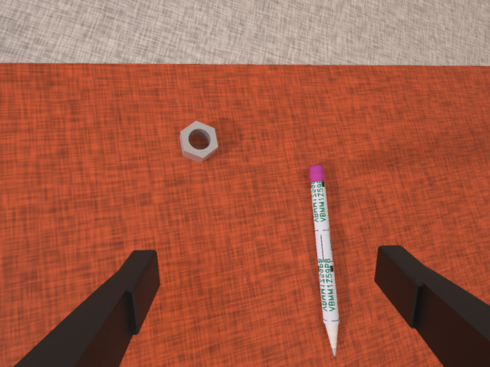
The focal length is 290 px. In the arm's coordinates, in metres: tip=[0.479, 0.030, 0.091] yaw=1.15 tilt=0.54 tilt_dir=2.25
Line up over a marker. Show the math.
Marker: pixel (324, 254)
Spot straight below the gripper: (218, 257)
Offset right in the picture ≈ 0.082 m
Offset up in the picture ≈ 0.001 m
Picture right, in the arm's axes = (cos(yaw), sin(yaw)) = (cos(1.15), sin(1.15)) = (0.408, 0.913)
Picture up, in the arm's axes = (-sin(yaw), cos(yaw)) = (-0.913, 0.408)
Move = offset right × picture right + offset up × picture up = 0.082 × (0.408, 0.913) + 0.001 × (-0.913, 0.408) = (0.033, 0.075) m
Goal = tip + move = (0.479, 0.030) + (0.033, 0.075) = (0.512, 0.105) m
Distance to move = √(0.033² + 0.075²) = 0.082 m
Lined up before the move (within 0.02 m)? 0.082 ≥ 0.02, so no
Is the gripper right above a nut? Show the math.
Nut: pixel (202, 132)
Spot straight below the gripper: (218, 257)
Offset right in the picture ≈ -0.013 m
Offset up in the picture ≈ 0.095 m
Picture right, in the arm's axes = (cos(yaw), sin(yaw)) = (cos(1.15), sin(1.15)) = (0.408, 0.913)
Picture up, in the arm's axes = (-sin(yaw), cos(yaw)) = (-0.913, 0.408)
Move = offset right × picture right + offset up × picture up = -0.013 × (0.408, 0.913) + 0.095 × (-0.913, 0.408) = (-0.092, 0.027) m
Goal = tip + move = (0.479, 0.030) + (-0.092, 0.027) = (0.387, 0.057) m
Distance to move = √((-0.092)² + 0.027²) = 0.096 m
Lined up (within 0.02 m)? 0.096 ≥ 0.02, so no
